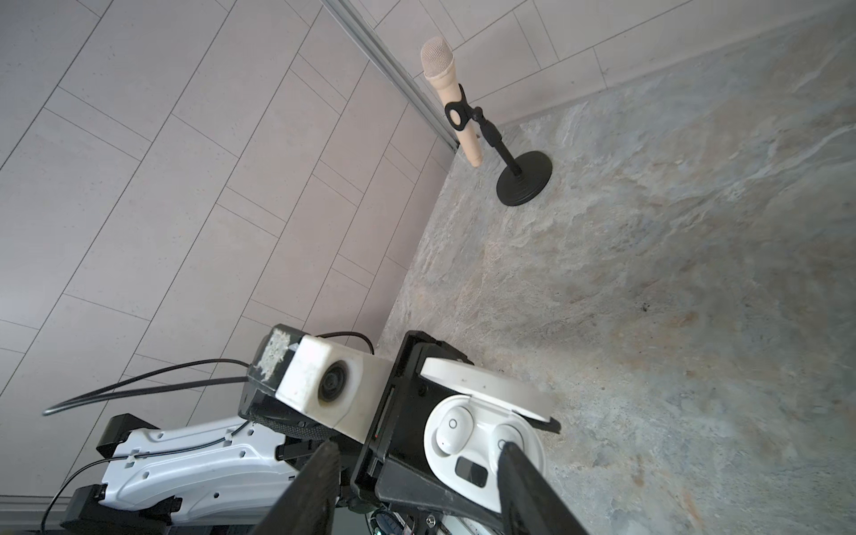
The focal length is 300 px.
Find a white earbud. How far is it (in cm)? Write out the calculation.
Pixel: (456, 424)
Opposite edges: (440, 422), (468, 438)
Span in pixels = sqrt((468 - 440)^2 + (438 - 422)^2) = 32 px
True span ≈ 1.5 cm
Depth = focal length * true span / span in pixels = 300 * 1.5 / 32 = 14.1 cm
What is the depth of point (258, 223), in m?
0.64
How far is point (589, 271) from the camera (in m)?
0.45
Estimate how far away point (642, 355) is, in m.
0.37
